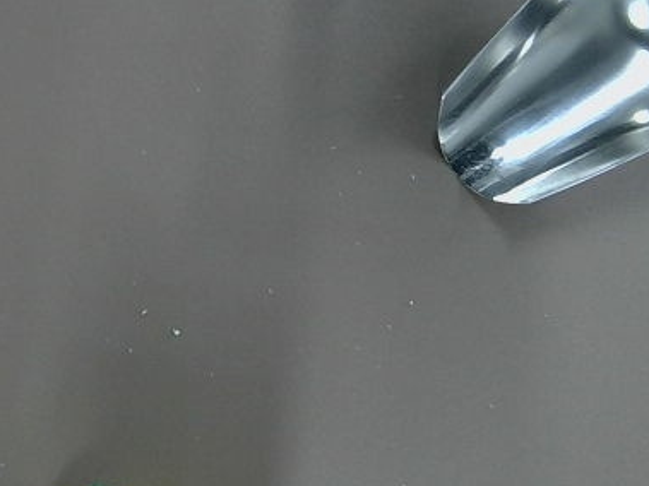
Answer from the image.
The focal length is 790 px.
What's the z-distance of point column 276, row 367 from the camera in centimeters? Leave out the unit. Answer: 39.8
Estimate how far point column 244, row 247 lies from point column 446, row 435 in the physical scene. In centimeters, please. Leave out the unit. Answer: 13.4
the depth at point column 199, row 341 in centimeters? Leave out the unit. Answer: 39.9
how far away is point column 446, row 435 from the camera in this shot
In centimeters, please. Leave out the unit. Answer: 39.5
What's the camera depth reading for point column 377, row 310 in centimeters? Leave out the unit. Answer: 40.0
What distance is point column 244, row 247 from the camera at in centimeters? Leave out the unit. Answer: 40.3
